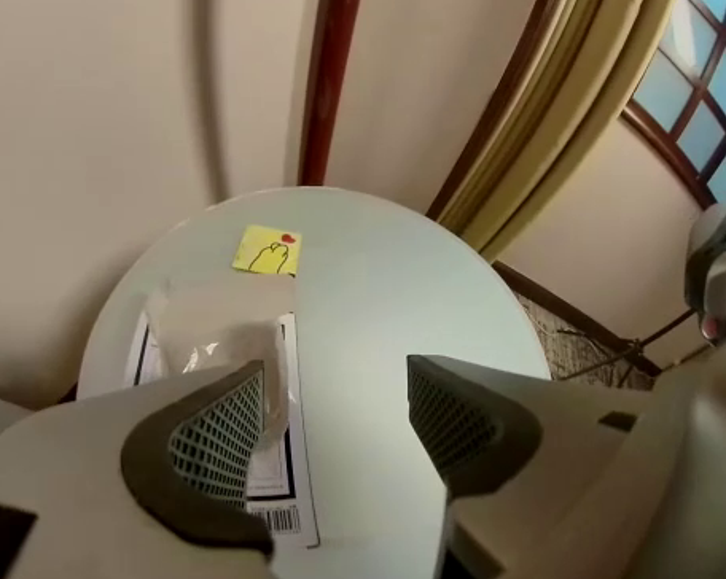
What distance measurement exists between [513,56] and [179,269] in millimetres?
766

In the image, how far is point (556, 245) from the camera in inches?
37.27

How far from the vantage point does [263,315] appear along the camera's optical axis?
0.203 meters

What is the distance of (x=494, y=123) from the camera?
0.499m

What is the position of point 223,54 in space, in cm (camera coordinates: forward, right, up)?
(31.1, -29.7, 50.4)

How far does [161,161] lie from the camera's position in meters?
0.355

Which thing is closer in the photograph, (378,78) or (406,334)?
(406,334)

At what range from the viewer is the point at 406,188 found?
2.438ft

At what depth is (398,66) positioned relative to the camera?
0.464 m

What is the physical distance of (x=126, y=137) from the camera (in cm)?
25.0

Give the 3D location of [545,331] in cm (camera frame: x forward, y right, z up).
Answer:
(112.1, 93.5, -24.7)

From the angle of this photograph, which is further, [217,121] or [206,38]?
[217,121]

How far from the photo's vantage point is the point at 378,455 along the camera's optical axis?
0.178 meters

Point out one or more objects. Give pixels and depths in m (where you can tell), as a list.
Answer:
- crumpled clear plastic wrapper [206,323]
- yellow sticky note [266,253]: 0.241 m
- barcode [284,519]
- round white table [389,299]: 0.267 m

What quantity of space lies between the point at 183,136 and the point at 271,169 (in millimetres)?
428

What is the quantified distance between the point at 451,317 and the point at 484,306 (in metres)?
0.058

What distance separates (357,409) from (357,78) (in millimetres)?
767

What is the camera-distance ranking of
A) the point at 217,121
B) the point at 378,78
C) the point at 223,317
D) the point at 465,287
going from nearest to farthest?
the point at 223,317 → the point at 465,287 → the point at 217,121 → the point at 378,78
